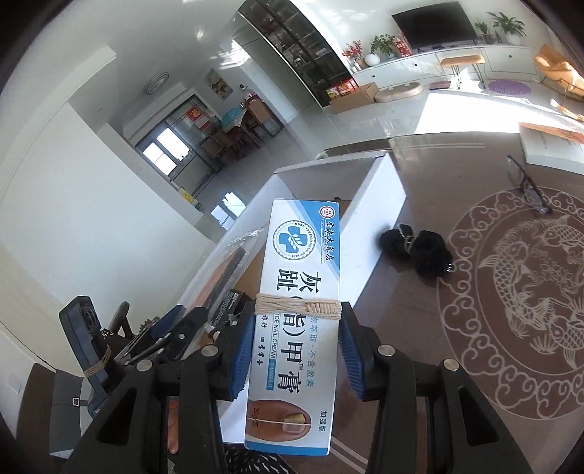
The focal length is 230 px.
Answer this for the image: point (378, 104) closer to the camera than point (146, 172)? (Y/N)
Y
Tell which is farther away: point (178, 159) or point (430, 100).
point (178, 159)
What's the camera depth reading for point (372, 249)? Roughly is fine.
31 centimetres
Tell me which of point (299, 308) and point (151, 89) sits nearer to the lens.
point (299, 308)
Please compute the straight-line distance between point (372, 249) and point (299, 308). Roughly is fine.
23 centimetres
